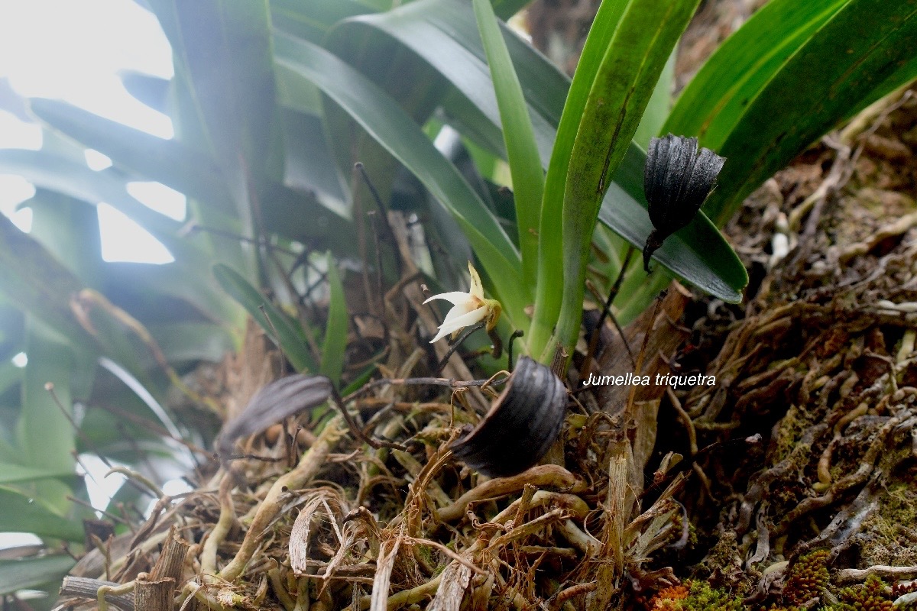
### Jaw opening for the green strap-shaped leaf at <413, 159>?
Roughly 0.5 inches.

### gripper aperture needed for the white orchid flower?
Roughly 0.8 inches.

### Camera-to-white orchid flower range?
Roughly 7.9 inches.

### what is distance between the white orchid flower at <468, 308> and the green strap-shaped leaf at <413, 159>
Roughly 4.2 inches.

### How much distance separates the camera from the green strap-shaped leaf at <413, 159>?
Roughly 11.2 inches.

